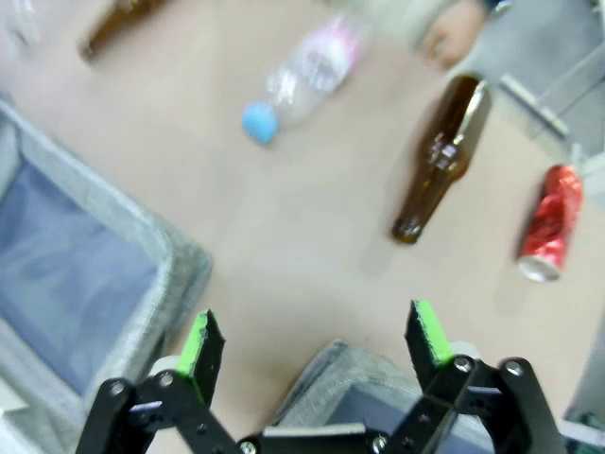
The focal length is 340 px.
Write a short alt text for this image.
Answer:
A robot gripper hovers over a table scattered with empty bottles and a can, beside fabric bins.
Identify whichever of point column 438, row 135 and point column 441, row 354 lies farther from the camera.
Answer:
The farther one is point column 438, row 135.
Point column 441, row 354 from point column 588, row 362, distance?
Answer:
Estimated: 41.3 centimeters.
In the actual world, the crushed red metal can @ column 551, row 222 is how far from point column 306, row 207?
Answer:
I'd say 25.5 centimeters.
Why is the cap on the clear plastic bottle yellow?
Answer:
The cap on the clear plastic bottle is actually blue, not yellow.
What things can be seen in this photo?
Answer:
Two brown bottles, a clear plastic bottle, a crushed red can, grey fabric bins, a black gripper and part of a person's hand are in view.
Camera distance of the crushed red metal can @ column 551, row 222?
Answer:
About 29.2 centimeters from the camera.
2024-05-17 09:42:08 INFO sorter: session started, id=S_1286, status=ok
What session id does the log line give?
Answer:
S_1286
